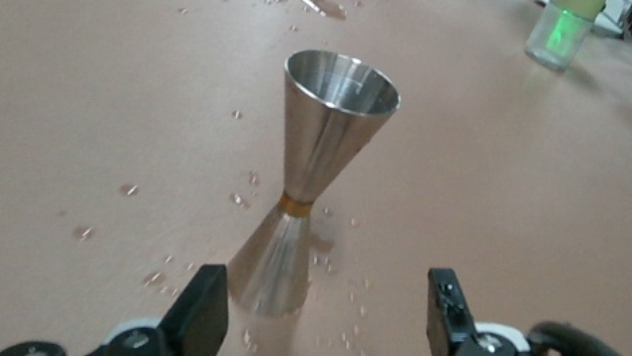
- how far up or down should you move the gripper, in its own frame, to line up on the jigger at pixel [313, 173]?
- That's 0.03 m up, gripper frame.
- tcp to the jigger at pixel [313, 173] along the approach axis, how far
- 0.05 m forward.
